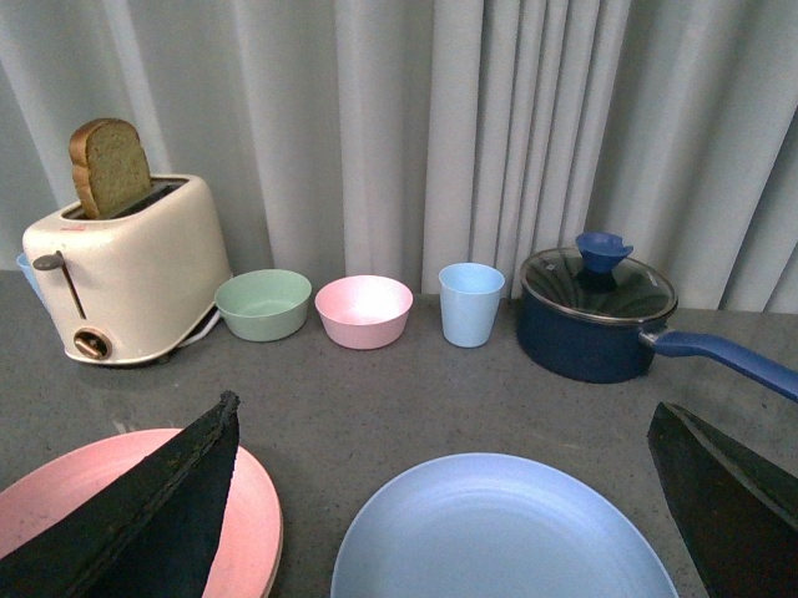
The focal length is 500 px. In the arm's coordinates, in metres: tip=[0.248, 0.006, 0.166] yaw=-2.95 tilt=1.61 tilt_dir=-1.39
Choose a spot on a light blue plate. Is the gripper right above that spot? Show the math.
Light blue plate: at (499, 536)
Where the gripper would land: below the picture
Offset right in the picture ≈ 0.060 m
Offset up in the picture ≈ 0.170 m
Picture right, in the arm's axes = (cos(yaw), sin(yaw)) = (cos(-2.95), sin(-2.95)) = (-0.982, -0.190)
Picture up, in the arm's axes = (-sin(yaw), cos(yaw)) = (0.190, -0.982)
Move = offset right × picture right + offset up × picture up = 0.060 × (-0.982, -0.190) + 0.170 × (0.190, -0.982) = (-0.027, -0.178) m
New position = tip + move = (0.248, 0.006) + (-0.027, -0.178) = (0.221, -0.172) m
Length of the move = √((-0.027)² + (-0.178)²) = 0.180 m
Lined up (within 0.02 m)? 0.180 ≥ 0.02, so no
